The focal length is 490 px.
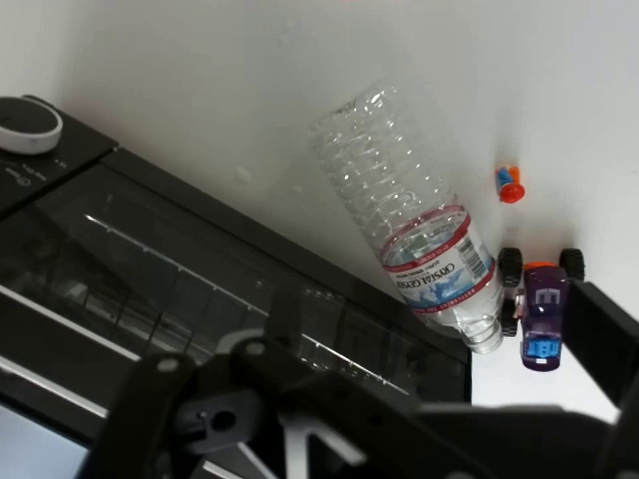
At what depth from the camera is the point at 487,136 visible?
315 mm

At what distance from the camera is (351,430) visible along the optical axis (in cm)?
8.2

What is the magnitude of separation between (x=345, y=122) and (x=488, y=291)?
0.484 feet

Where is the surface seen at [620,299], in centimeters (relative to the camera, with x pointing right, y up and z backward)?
(21.5, -4.3, -34.0)

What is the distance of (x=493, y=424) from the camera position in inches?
3.56

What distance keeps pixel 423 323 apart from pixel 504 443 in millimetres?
258

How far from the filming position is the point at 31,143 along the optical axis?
303 mm

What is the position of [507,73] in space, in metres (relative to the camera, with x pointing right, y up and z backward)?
(0.116, 0.103, -0.297)

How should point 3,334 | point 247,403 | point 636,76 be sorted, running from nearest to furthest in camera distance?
point 247,403 → point 3,334 → point 636,76

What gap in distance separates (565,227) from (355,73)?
0.177 m

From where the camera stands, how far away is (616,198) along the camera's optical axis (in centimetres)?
31.2

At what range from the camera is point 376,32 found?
1.002 ft

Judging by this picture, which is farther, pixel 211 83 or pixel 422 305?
pixel 211 83

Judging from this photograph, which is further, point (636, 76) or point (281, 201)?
point (281, 201)

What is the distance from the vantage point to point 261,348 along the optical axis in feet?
0.377

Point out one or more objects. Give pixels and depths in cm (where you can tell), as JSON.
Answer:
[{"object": "empty water bottle", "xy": [403, 206]}, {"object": "purple toy truck", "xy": [542, 313], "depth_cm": 30.7}]

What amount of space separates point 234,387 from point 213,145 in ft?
0.919

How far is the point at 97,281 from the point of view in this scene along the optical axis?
10.91 inches
